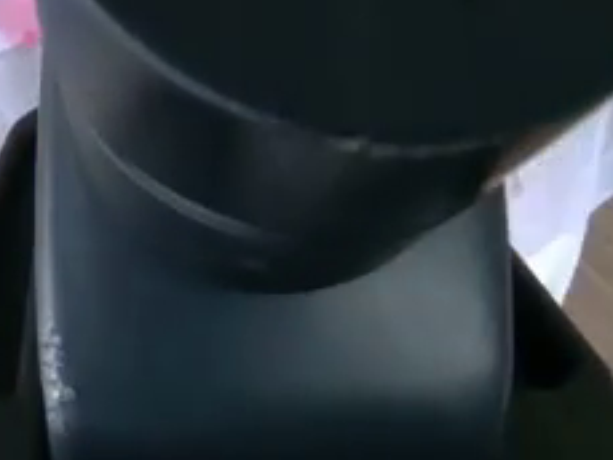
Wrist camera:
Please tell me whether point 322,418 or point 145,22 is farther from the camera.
point 322,418

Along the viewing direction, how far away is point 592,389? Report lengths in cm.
9.4

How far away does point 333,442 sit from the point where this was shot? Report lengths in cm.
7.6

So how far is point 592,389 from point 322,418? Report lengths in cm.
3.3

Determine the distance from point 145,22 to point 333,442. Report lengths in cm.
4.5

